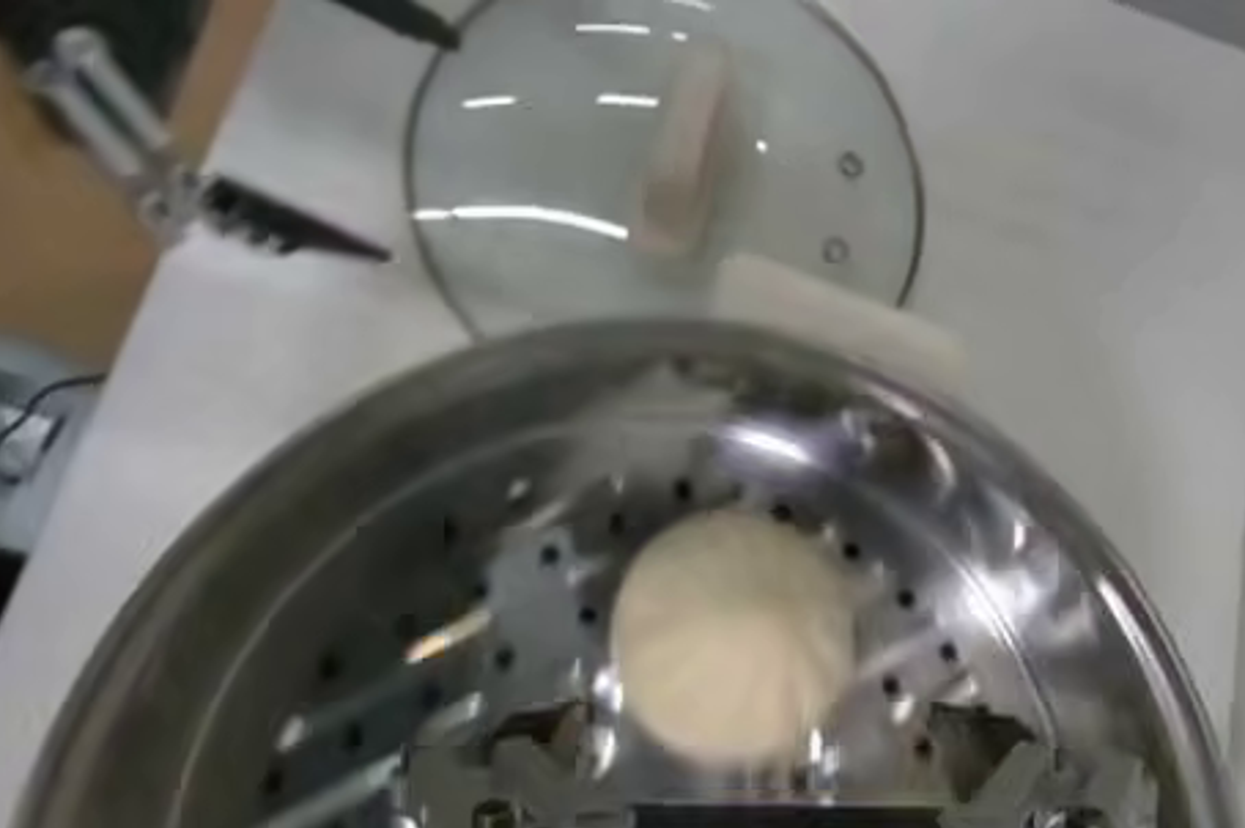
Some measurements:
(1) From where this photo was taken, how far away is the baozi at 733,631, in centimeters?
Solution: The camera is 25.3 cm from the baozi at 733,631.
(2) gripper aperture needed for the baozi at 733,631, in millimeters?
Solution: 72 mm wide.
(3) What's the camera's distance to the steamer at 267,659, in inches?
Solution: Its depth is about 10.4 in.
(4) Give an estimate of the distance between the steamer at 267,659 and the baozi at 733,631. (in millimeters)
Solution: They're about 139 mm apart.
